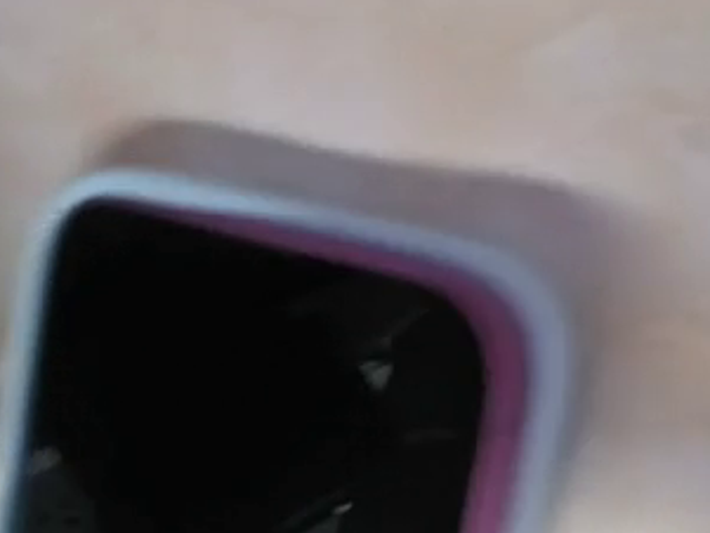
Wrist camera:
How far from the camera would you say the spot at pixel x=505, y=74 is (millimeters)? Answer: 147 mm
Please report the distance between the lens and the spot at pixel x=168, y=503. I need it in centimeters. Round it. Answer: 16 cm
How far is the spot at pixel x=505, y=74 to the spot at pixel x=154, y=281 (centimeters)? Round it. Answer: 5 cm
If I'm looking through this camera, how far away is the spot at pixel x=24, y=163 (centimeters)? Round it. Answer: 18 cm
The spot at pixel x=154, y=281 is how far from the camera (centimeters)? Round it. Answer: 16 cm
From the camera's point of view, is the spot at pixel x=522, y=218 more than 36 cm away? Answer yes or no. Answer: no
